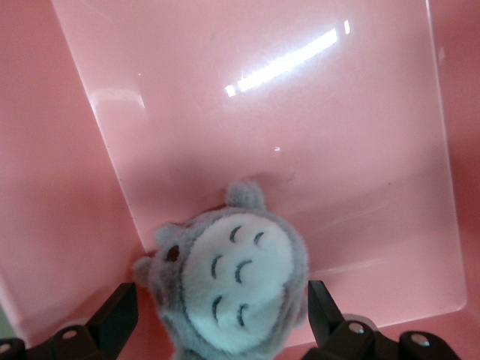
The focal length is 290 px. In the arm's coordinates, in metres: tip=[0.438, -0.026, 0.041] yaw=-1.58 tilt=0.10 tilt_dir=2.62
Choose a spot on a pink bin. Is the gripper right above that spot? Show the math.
Pink bin: at (299, 150)
Where the gripper would land: (222, 286)
Error right in the image ≈ 0.049 m
Error up in the image ≈ 0.072 m
Image right, in the arm's axes = (cos(yaw), sin(yaw)) = (cos(-1.58), sin(-1.58)) = (-0.009, -1.000)
Image up, in the arm's axes = (-sin(yaw), cos(yaw)) = (1.000, -0.009)
Move = error right * image right + error up * image up = 0.049 * (-0.009, -1.000) + 0.072 * (1.000, -0.009) = (0.072, -0.050) m
Goal = tip + move = (0.438, -0.026) + (0.072, -0.050) = (0.510, -0.076) m
Distance to move = sqrt(0.072^2 + (-0.050)^2) = 0.088 m
Lined up (within 0.02 m)? 0.088 >= 0.02, so no
